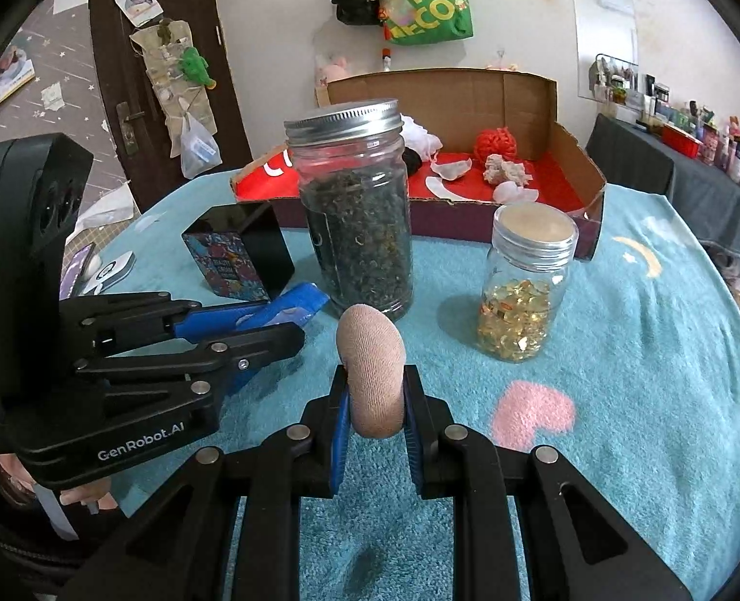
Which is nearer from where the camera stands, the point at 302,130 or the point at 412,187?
the point at 302,130

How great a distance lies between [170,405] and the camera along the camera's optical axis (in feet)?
0.236

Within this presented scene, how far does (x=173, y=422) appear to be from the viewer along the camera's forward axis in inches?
2.74

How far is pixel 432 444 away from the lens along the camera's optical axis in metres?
0.072

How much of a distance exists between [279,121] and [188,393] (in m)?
1.716

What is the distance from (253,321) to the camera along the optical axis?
14.8 centimetres

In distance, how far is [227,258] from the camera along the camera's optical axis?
0.646 feet

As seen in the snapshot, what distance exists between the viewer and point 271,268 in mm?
213

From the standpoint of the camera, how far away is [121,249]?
390mm

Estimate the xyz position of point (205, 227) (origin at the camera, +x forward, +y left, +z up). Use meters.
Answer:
(0.190, 0.120, 0.053)

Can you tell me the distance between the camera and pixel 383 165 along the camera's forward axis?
12.7 centimetres

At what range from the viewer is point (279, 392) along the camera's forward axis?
16.0 centimetres

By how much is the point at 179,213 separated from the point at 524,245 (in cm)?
54.2

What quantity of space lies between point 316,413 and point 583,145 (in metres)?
1.431

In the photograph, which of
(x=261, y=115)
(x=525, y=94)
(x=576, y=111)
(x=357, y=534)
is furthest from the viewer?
(x=261, y=115)

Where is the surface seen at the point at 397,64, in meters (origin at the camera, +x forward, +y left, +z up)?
(0.993, -0.115, 1.023)

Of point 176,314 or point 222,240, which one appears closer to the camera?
point 176,314

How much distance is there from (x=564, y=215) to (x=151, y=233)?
55.7cm

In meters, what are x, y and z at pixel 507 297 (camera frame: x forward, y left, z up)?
(0.131, -0.065, 0.001)

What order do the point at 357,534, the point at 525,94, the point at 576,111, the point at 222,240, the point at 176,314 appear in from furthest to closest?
the point at 576,111, the point at 525,94, the point at 222,240, the point at 176,314, the point at 357,534

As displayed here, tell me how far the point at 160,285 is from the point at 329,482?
307 millimetres

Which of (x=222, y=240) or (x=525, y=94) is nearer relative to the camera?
(x=222, y=240)

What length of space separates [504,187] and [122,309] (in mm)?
326
